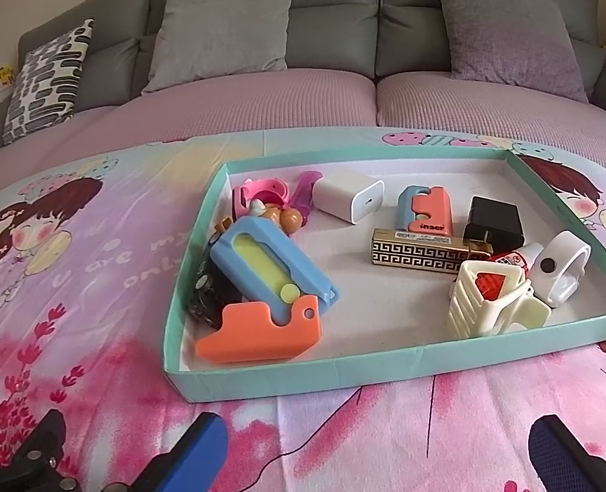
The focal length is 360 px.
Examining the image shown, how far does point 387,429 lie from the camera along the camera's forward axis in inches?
5.95

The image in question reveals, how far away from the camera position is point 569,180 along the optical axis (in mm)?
326

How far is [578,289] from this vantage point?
20.2cm

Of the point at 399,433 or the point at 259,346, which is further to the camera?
the point at 259,346

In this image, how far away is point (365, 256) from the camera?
0.826 feet

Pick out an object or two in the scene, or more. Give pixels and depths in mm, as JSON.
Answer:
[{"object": "orange block", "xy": [257, 333], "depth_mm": 183}, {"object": "teal tray", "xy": [399, 363], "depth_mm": 162}]

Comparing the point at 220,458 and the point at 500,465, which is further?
the point at 500,465

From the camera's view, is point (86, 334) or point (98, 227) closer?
point (86, 334)

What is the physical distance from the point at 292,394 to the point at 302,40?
1.00 m

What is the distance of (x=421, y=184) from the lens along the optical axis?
0.33 metres

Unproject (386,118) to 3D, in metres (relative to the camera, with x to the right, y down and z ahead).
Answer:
(0.138, -0.233, 0.610)

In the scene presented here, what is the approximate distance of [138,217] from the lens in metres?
0.34

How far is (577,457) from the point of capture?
2.29 inches

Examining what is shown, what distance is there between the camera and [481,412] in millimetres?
150

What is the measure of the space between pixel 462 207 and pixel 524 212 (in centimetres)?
6.2

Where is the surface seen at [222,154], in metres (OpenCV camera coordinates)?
(-0.101, -0.114, 0.430)

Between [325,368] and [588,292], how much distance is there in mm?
198

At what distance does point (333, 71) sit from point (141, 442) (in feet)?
3.13
